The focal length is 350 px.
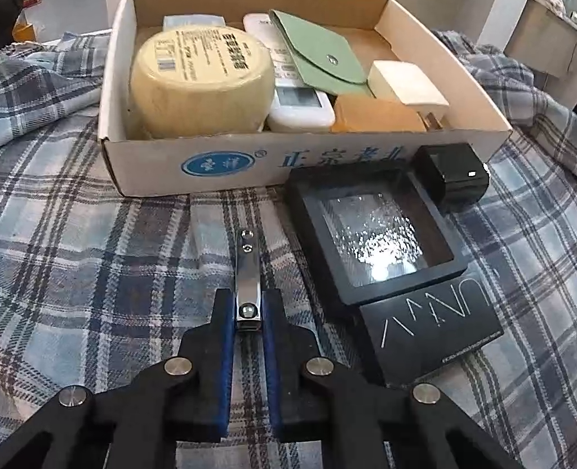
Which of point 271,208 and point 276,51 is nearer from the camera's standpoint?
point 271,208

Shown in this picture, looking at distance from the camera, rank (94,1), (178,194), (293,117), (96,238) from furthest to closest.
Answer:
(94,1) > (293,117) > (178,194) > (96,238)

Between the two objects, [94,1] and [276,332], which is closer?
[276,332]

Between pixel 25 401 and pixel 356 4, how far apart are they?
0.358m

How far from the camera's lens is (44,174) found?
0.148 m

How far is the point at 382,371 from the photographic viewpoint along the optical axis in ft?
0.372

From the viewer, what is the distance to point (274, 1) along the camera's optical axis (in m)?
0.244

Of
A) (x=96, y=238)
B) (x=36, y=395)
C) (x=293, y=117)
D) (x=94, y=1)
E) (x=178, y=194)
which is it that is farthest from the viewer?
(x=94, y=1)

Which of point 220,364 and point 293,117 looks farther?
point 293,117

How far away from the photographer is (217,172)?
0.489 ft

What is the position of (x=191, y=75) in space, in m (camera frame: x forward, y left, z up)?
(0.133, 0.041, 0.068)

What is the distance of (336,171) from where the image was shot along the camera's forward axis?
0.165m

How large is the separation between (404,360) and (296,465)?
5.4 centimetres

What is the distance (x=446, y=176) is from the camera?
0.160 m

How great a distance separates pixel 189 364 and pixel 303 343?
0.032 metres

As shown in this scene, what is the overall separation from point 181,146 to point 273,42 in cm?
13.8

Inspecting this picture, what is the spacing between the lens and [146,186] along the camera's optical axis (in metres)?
0.144

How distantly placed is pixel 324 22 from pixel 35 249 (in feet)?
0.957

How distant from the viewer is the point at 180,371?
75mm

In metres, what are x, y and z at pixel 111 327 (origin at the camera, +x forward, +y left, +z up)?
(0.117, 0.067, -0.037)

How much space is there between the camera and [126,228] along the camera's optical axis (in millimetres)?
142

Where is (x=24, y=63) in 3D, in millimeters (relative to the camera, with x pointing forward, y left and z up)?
(159, 173, 112)

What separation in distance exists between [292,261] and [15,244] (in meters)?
0.129
